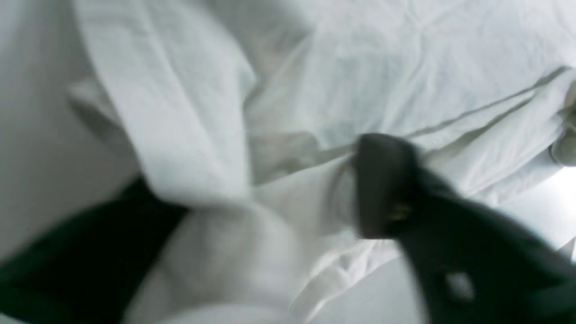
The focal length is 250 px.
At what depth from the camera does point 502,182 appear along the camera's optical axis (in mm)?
188

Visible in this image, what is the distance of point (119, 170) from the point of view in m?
0.10

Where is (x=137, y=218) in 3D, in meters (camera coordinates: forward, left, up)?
(0.068, 0.044, -0.015)

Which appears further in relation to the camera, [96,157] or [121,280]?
[96,157]

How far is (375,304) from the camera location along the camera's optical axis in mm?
169

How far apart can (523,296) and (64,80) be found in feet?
0.51

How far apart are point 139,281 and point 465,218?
9.2 centimetres

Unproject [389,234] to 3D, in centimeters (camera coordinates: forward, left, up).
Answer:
(8.5, -3.3, -2.4)

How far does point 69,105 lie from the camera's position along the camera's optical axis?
0.09 metres

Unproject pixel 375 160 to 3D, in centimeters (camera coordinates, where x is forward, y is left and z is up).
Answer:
(8.3, -2.8, 0.1)

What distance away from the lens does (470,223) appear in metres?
0.06

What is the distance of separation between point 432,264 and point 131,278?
0.09m

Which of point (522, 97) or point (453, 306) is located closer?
point (453, 306)

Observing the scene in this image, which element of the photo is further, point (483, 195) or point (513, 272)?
point (483, 195)

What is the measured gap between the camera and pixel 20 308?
4.3cm

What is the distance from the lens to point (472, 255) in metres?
0.06

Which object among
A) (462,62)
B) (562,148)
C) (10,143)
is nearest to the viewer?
(10,143)

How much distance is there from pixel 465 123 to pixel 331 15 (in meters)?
0.12

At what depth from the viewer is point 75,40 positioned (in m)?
0.09

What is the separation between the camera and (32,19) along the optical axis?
8.7 cm

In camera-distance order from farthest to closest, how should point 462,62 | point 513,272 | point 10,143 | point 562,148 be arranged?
point 562,148 → point 462,62 → point 10,143 → point 513,272

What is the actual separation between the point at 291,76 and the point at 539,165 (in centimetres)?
23.2

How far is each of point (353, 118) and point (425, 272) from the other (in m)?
0.08
